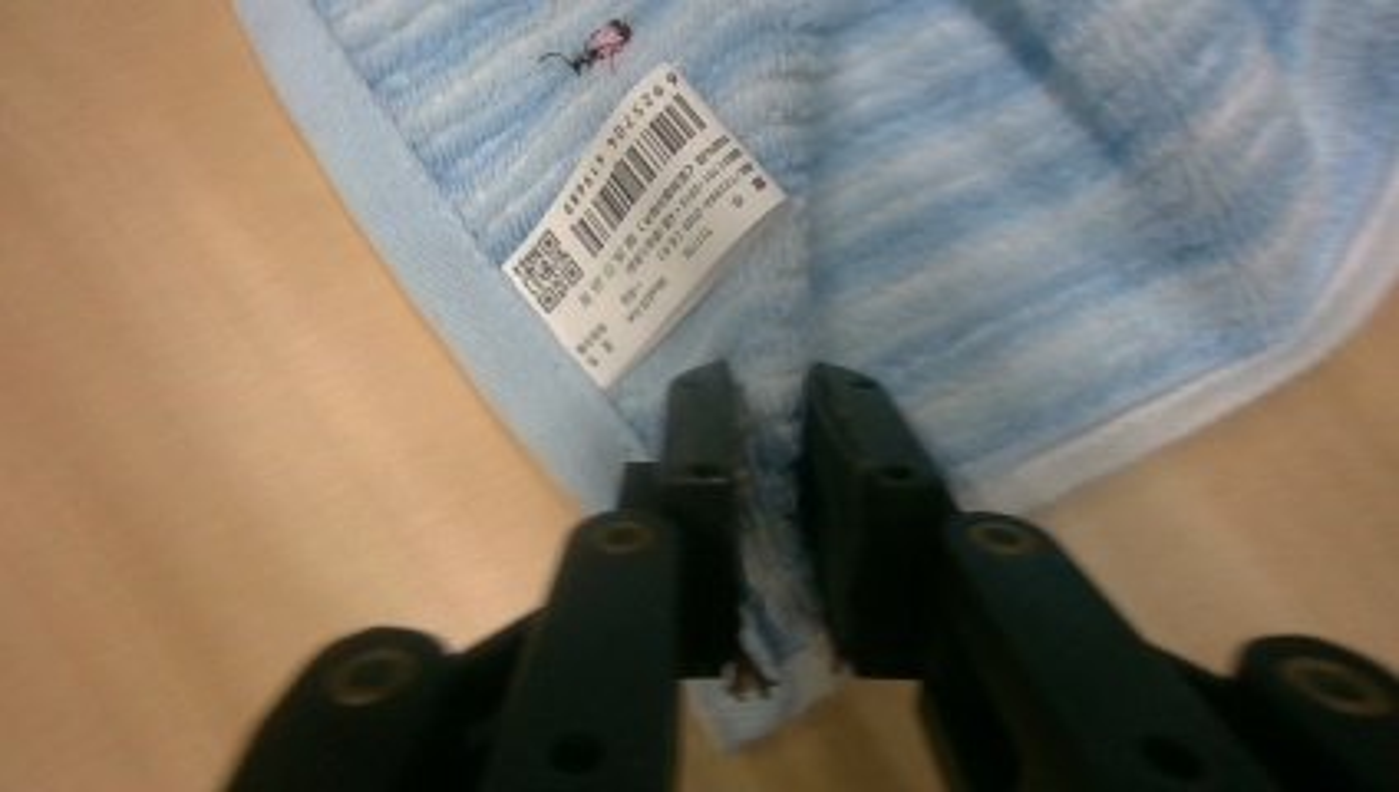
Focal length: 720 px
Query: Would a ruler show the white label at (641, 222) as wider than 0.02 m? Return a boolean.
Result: true
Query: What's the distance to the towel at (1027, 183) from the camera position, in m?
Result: 0.123
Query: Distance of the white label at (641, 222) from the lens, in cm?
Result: 12.1
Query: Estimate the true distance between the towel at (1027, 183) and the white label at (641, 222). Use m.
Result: 0.067
